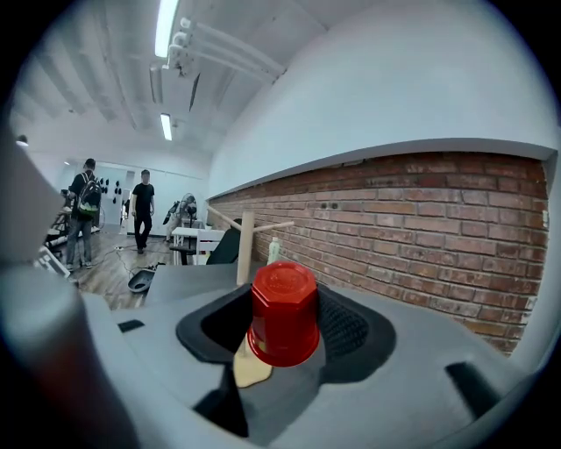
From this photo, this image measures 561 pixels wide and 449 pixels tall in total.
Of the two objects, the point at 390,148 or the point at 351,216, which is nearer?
the point at 390,148

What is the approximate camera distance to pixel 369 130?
0.439 meters

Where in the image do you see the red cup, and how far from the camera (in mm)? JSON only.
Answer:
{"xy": [284, 314], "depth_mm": 77}

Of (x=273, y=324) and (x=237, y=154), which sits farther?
(x=237, y=154)

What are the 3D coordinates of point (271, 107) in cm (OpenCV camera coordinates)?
(-11.8, -121.4, 116.8)

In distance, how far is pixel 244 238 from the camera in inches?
8.41

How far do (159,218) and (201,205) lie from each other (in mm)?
1503

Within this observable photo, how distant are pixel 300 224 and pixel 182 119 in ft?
12.629

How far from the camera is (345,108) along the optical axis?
52.3 cm

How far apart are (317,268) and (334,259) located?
128mm

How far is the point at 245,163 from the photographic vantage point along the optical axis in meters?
1.473

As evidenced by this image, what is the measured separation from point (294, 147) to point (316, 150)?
0.204 metres

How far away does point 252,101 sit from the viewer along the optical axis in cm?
179.2

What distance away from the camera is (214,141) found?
11.228ft

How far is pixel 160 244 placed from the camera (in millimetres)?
3022

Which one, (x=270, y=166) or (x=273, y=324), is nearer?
(x=273, y=324)

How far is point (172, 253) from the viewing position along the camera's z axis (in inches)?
104.02

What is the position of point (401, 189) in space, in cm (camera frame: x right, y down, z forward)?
(51.1, -13.0, 44.9)
